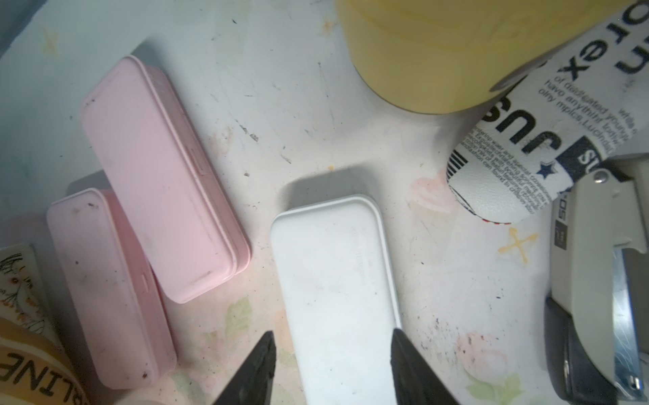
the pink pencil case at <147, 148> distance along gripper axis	13.8cm
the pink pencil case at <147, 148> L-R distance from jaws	left: 16.0cm
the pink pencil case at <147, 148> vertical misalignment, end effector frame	up: 4.3cm
